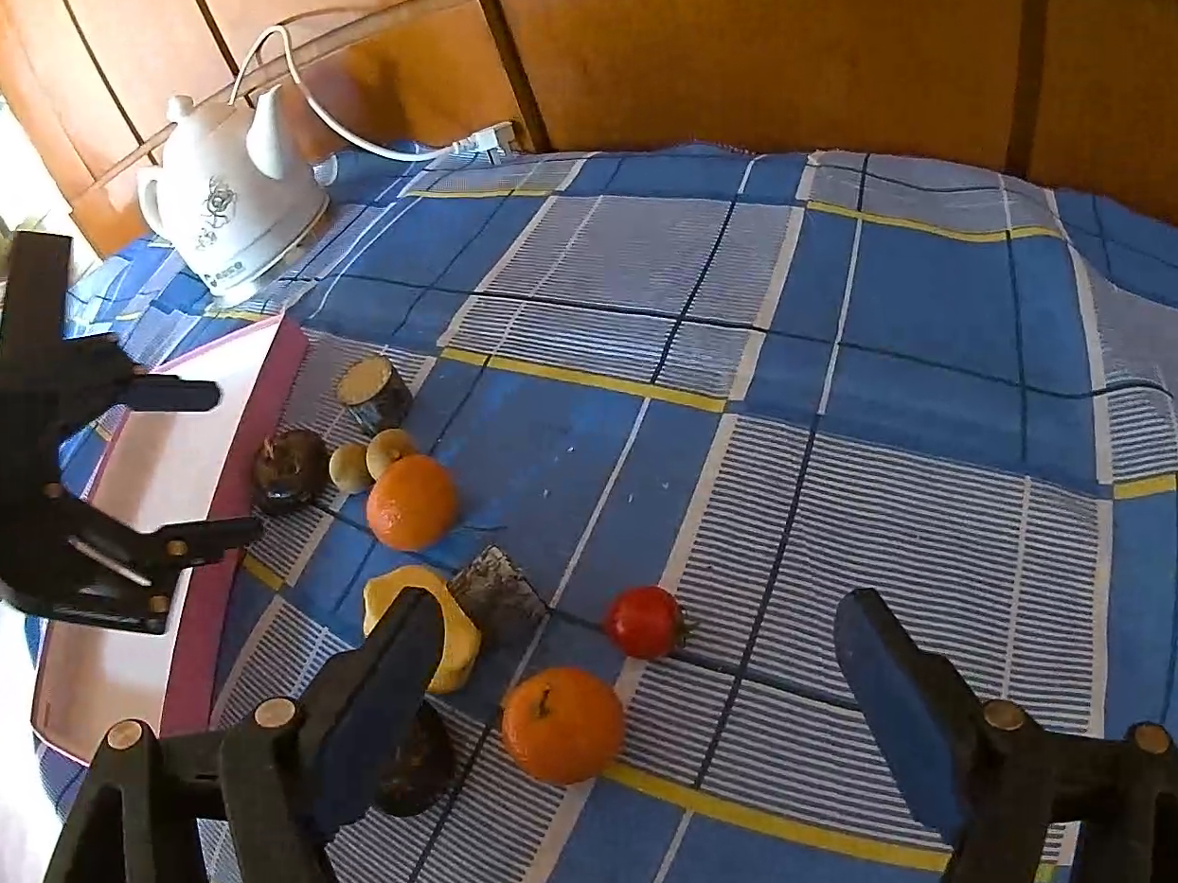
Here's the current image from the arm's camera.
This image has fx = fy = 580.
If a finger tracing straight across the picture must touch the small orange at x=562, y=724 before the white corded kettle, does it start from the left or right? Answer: right
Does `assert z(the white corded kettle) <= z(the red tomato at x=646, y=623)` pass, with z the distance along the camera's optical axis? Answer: no
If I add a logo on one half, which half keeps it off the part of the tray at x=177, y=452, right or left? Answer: right
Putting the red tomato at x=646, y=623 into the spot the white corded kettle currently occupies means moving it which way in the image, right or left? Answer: left
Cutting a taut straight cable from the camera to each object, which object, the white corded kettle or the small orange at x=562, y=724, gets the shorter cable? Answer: the small orange
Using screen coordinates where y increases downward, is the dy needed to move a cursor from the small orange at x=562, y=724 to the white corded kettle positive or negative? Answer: negative
